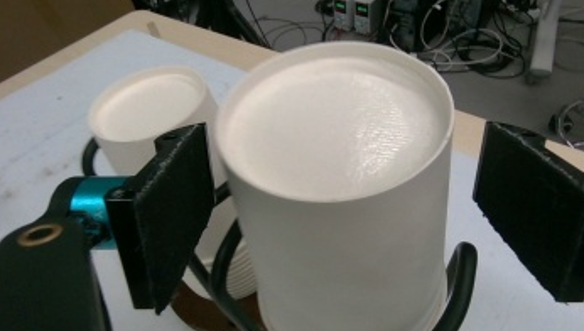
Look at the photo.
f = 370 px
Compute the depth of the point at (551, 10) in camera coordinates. 1.38 m
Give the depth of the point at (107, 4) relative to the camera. 1.74 m
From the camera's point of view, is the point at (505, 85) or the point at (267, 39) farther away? the point at (267, 39)
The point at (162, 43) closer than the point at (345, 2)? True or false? true
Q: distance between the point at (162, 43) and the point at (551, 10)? 1.55 m
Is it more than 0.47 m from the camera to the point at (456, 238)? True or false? false
